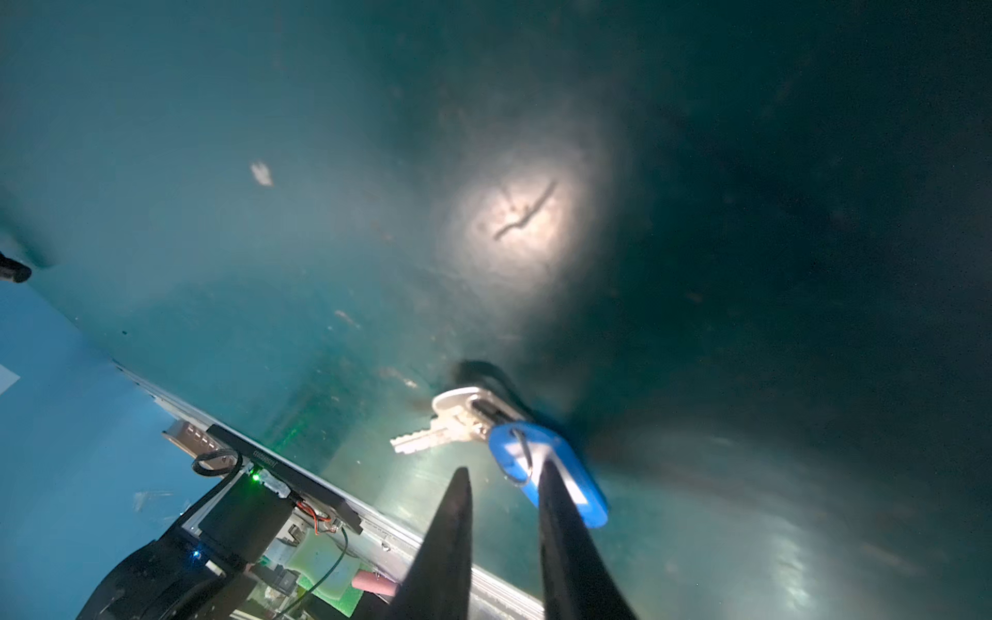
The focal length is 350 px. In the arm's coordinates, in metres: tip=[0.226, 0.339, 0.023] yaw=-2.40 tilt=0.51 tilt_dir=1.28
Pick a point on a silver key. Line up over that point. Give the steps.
Silver key: at (460, 422)
Going straight down, the gripper lands at: (498, 472)
Error right in the picture ≈ -0.013 m
Error up in the picture ≈ 0.009 m
Picture right, in the arm's axes = (cos(yaw), sin(yaw)) = (cos(-2.40), sin(-2.40)) = (-0.737, -0.675)
Picture up, in the arm's axes = (-sin(yaw), cos(yaw)) = (0.675, -0.737)
Move = error right × picture right + error up × picture up = -0.013 × (-0.737, -0.675) + 0.009 × (0.675, -0.737) = (0.016, 0.002) m
New position = tip + move = (0.226, 0.339) + (0.016, 0.002) = (0.242, 0.341) m
Length of the move = √(0.016² + 0.002²) = 0.016 m
Lined up before moving (within 0.02 m)? 0.016 < 0.02, so yes
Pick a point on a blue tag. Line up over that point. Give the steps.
Blue tag: at (508, 435)
Going straight down, the gripper lands at: (498, 472)
Error right in the picture ≈ 0.001 m
Error up in the picture ≈ 0.017 m
Picture right, in the arm's axes = (cos(yaw), sin(yaw)) = (cos(-2.40), sin(-2.40)) = (-0.737, -0.675)
Picture up, in the arm's axes = (-sin(yaw), cos(yaw)) = (0.675, -0.737)
Move = error right × picture right + error up × picture up = 0.001 × (-0.737, -0.675) + 0.017 × (0.675, -0.737) = (0.011, -0.013) m
New position = tip + move = (0.226, 0.339) + (0.011, -0.013) = (0.237, 0.326) m
Length of the move = √(0.011² + (-0.013)²) = 0.017 m
Lined up before moving (within 0.02 m)? 0.017 < 0.02, so yes
